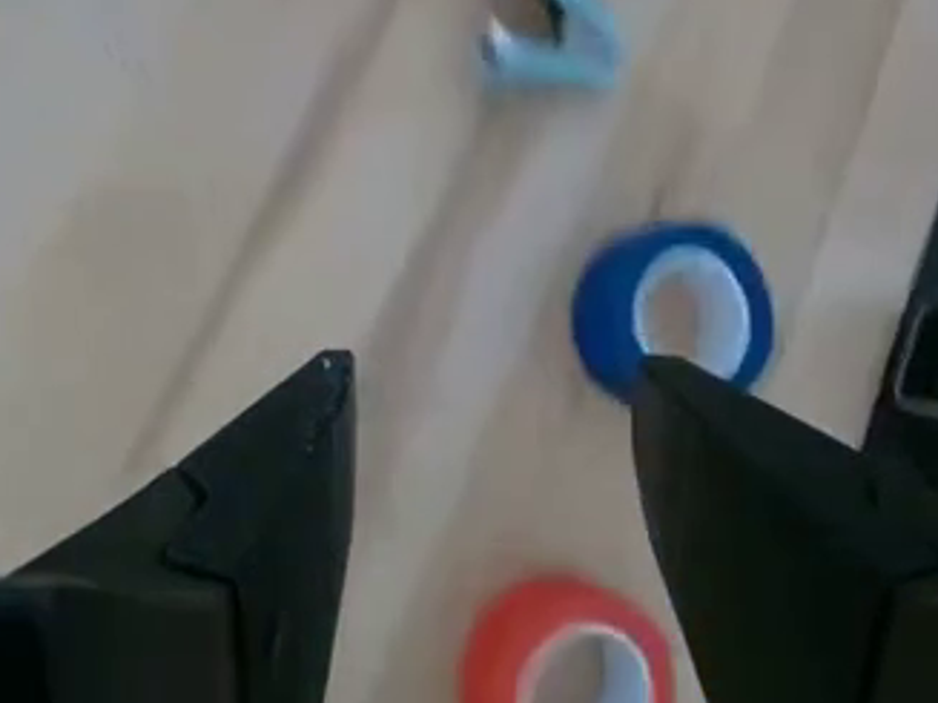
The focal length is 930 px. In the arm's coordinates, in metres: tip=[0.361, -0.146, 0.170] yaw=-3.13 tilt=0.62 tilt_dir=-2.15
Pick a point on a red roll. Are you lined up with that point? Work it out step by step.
Red roll: pixel (552, 609)
Going straight down, the gripper lands at: (223, 371)
Gap right in the picture ≈ 0.091 m
Gap up in the picture ≈ -0.068 m
Picture right, in the arm's axes = (cos(yaw), sin(yaw)) = (cos(-3.13), sin(-3.13)) = (-1.000, -0.012)
Picture up, in the arm's axes = (-sin(yaw), cos(yaw)) = (0.012, -1.000)
Move = gap right · picture right + gap up · picture up = 0.091 · (-1.000, -0.012) + (-0.068) · (0.012, -1.000) = (-0.092, 0.067) m
Target = tip + move = (0.361, -0.146) + (-0.092, 0.067) = (0.269, -0.079) m
Distance to move = √((-0.092)² + 0.067²) = 0.114 m
Lined up (within 0.02 m)? 0.114 ≥ 0.02, so no
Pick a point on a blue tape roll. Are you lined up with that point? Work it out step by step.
Blue tape roll: pixel (655, 253)
Going straight down, the gripper lands at: (223, 371)
Gap right in the picture ≈ 0.126 m
Gap up in the picture ≈ 0.036 m
Picture right, in the arm's axes = (cos(yaw), sin(yaw)) = (cos(-3.13), sin(-3.13)) = (-1.000, -0.012)
Picture up, in the arm's axes = (-sin(yaw), cos(yaw)) = (0.012, -1.000)
Move = gap right · picture right + gap up · picture up = 0.126 · (-1.000, -0.012) + 0.036 · (0.012, -1.000) = (-0.126, -0.038) m
Target = tip + move = (0.361, -0.146) + (-0.126, -0.038) = (0.235, -0.184) m
Distance to move = √((-0.126)² + (-0.038)²) = 0.132 m
Lined up (within 0.02 m)? 0.132 ≥ 0.02, so no
